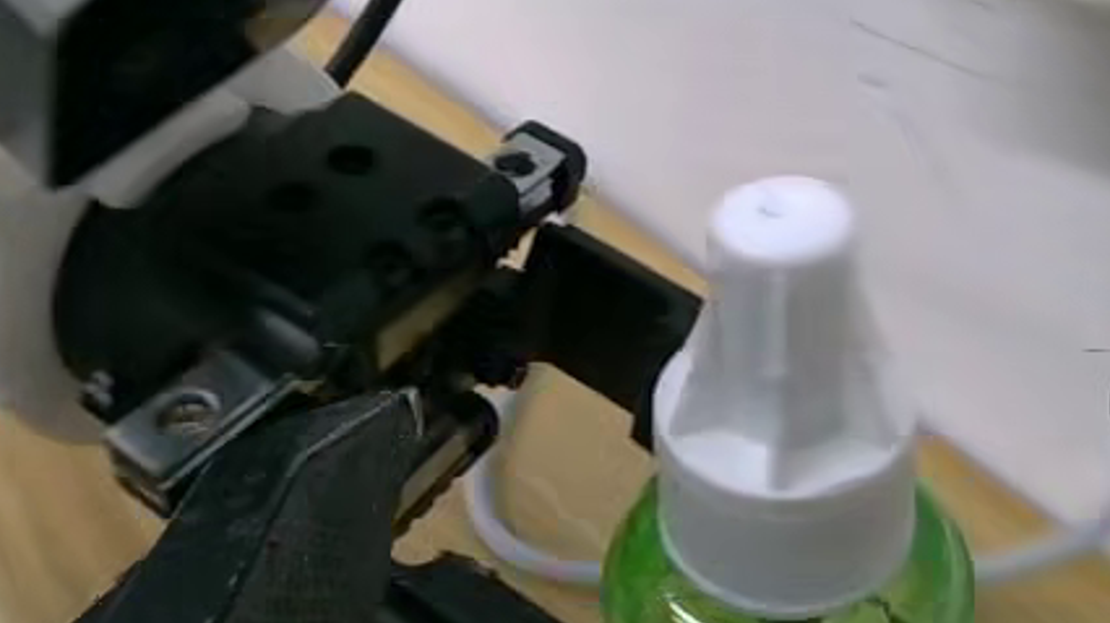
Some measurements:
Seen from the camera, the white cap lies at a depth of 9 cm.
